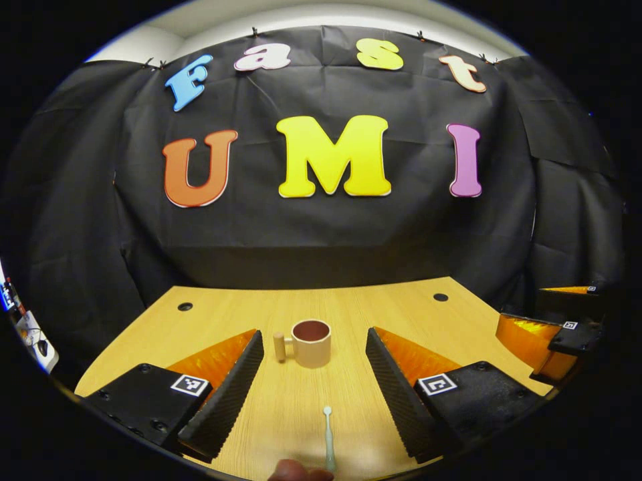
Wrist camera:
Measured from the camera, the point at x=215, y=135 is 57 cm away.
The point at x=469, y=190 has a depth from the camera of 58 cm.
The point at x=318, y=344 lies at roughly 33 cm from the camera.
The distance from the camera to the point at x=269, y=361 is 36 cm.
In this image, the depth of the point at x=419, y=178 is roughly 61 cm.
